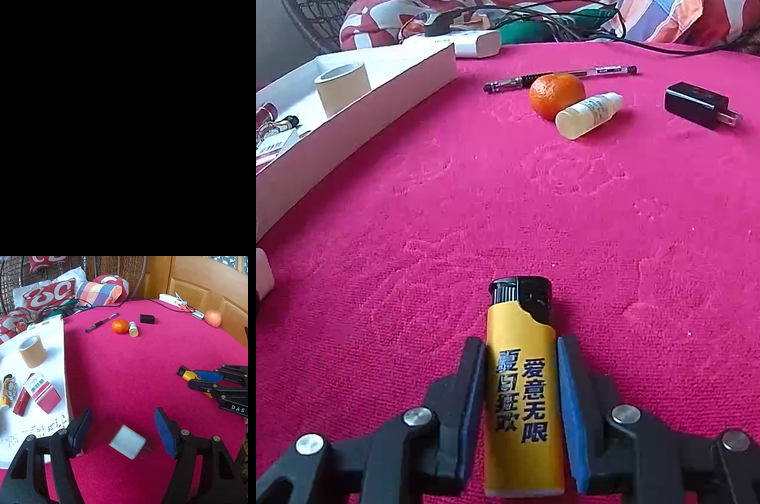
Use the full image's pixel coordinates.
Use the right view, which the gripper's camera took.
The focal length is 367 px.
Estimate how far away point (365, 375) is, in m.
0.131
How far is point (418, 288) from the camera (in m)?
0.159
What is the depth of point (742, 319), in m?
0.126
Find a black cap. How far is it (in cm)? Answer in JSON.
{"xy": [533, 292], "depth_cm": 13.2}
